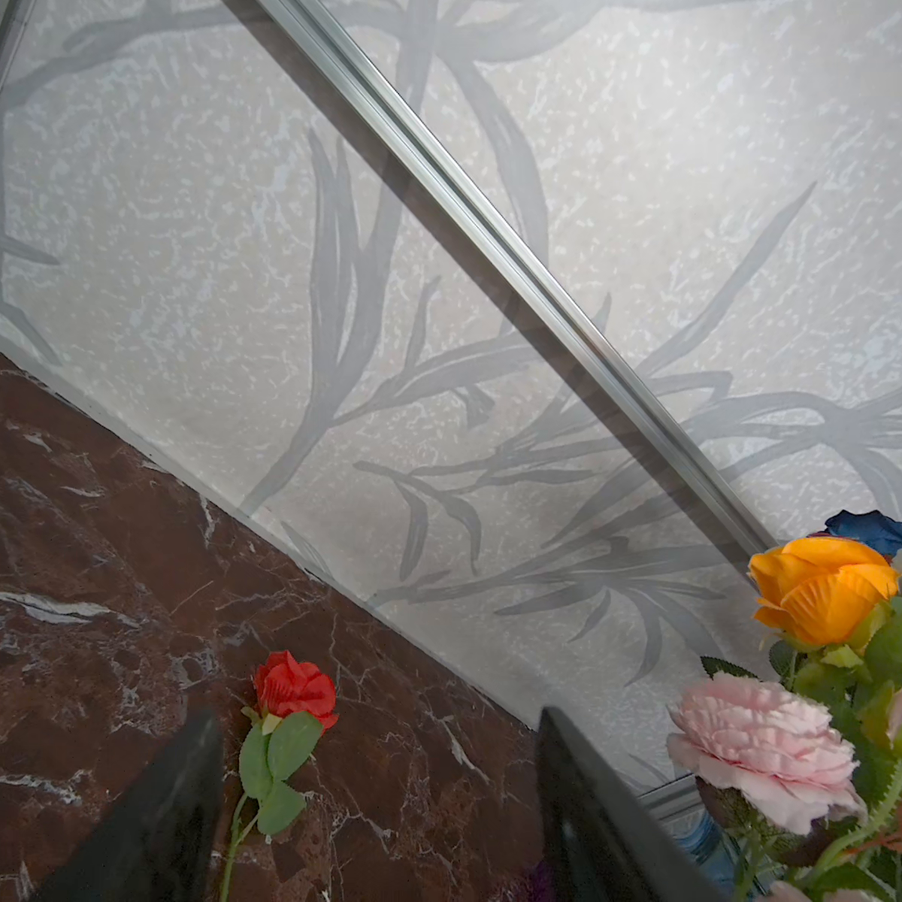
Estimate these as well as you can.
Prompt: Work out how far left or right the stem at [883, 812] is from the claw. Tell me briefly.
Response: Looks like 21.6 cm to the right.

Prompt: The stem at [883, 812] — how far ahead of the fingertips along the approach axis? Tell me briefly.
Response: 6.2 cm.

